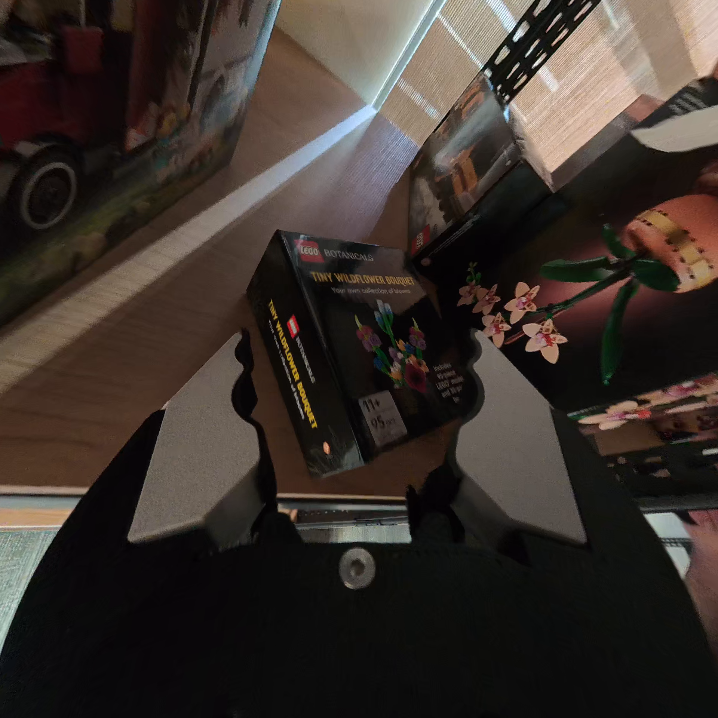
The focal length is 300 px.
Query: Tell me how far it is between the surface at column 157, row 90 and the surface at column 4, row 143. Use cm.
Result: 6.7 cm.
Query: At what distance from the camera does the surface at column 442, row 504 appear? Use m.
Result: 0.151 m.
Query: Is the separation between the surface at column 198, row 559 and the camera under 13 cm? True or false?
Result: True.
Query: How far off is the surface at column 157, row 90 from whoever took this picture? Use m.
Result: 0.125 m.
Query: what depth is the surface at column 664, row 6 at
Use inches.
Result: 16.9 in.
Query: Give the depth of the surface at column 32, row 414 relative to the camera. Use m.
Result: 0.124 m.
